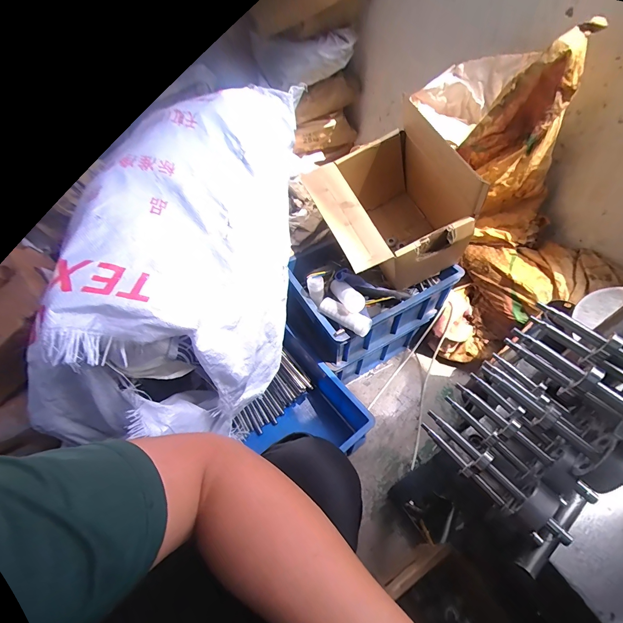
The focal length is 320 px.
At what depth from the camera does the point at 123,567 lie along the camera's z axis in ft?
0.708

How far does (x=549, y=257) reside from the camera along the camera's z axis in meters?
0.876

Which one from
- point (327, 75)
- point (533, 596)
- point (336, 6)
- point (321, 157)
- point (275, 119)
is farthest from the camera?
point (321, 157)

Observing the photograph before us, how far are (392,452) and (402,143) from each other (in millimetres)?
815

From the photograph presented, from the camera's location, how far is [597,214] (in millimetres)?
841

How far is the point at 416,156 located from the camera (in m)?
0.808

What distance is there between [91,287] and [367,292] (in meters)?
0.550

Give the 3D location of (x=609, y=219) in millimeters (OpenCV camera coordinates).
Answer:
(769, -238, 827)

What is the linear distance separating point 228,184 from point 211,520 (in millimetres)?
672

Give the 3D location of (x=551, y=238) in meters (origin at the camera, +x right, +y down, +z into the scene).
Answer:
(0.707, -0.216, 0.947)

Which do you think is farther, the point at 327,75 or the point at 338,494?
the point at 327,75

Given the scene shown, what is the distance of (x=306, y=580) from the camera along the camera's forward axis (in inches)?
10.06

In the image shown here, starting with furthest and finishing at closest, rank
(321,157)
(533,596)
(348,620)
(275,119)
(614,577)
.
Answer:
(321,157) > (275,119) > (533,596) > (614,577) > (348,620)

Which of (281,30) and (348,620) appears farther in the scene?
(281,30)

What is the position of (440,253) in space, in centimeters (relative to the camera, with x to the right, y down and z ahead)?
(29.4, -13.4, 73.5)

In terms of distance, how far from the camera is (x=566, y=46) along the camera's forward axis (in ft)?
2.053

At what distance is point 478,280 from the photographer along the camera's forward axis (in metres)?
0.928

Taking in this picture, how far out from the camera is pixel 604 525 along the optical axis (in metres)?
0.378

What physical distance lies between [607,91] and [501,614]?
112.5 cm

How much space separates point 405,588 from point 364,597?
0.390m

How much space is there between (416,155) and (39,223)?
1.065 m

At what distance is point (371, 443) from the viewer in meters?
0.865

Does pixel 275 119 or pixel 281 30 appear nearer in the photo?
pixel 275 119
